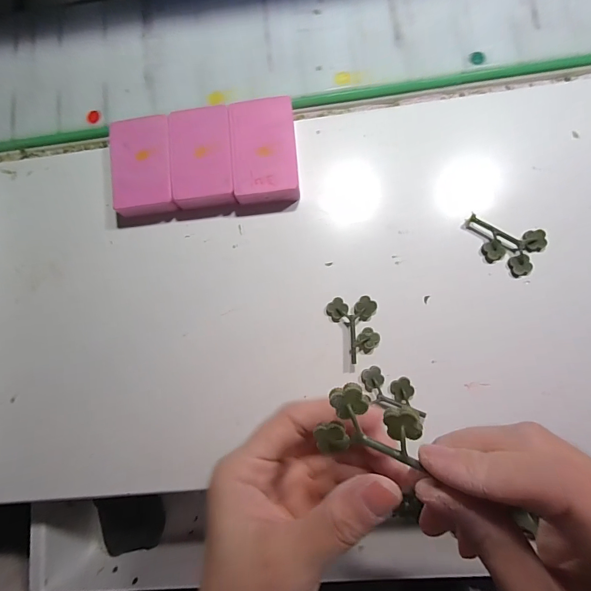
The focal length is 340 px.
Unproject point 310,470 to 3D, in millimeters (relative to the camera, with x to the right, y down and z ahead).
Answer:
(8, 90, 178)

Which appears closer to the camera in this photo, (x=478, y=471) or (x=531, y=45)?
(x=478, y=471)

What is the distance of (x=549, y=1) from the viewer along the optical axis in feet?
0.803

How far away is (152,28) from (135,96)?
5.8 centimetres

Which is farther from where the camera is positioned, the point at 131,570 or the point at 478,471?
the point at 131,570

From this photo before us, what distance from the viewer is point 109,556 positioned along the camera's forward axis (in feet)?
0.993

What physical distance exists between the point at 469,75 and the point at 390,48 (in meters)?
0.060

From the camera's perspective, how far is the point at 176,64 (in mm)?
264

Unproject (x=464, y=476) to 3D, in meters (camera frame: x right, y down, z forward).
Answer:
(0.054, 0.058, 0.111)

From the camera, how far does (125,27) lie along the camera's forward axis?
27.3cm

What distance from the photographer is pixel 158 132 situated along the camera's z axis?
24.5 cm

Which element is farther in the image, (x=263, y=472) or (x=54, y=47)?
(x=54, y=47)

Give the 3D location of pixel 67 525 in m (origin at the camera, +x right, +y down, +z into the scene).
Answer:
(-0.194, 0.197, 0.294)

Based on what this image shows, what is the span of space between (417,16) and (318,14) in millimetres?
73

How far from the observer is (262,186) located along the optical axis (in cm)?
23.3

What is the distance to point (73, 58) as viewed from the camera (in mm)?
273

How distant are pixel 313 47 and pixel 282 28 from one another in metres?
0.028

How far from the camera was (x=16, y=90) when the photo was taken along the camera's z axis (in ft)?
0.892

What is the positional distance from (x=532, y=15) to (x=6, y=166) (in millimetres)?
409

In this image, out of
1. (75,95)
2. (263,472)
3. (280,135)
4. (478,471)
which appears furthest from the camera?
(75,95)

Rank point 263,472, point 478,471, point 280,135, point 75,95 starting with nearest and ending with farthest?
1. point 478,471
2. point 263,472
3. point 280,135
4. point 75,95

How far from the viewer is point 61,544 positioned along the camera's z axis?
0.284 m

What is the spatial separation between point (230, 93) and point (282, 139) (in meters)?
0.062
